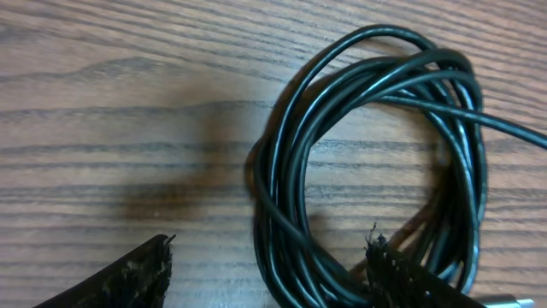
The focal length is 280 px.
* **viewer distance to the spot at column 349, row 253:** 13.2 centimetres
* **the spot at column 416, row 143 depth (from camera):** 13.3 centimetres
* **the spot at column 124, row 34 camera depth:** 11.4 centimetres
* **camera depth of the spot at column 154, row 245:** 8.4 centimetres
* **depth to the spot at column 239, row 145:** 12.3 centimetres
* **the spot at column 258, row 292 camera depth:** 12.7 centimetres
